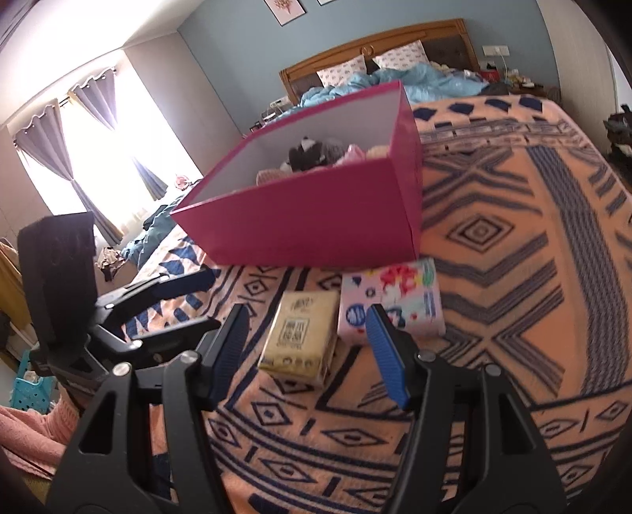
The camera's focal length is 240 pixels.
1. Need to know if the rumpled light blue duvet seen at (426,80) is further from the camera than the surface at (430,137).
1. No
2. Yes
2. Yes
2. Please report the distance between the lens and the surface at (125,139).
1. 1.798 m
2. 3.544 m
1. 1.798 m
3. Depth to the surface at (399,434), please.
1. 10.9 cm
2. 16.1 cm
1. 10.9 cm
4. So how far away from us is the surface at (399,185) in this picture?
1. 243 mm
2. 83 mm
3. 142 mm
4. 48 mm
3. 142 mm
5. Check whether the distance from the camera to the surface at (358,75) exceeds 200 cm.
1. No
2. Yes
1. No
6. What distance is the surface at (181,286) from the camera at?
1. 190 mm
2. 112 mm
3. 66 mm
1. 190 mm
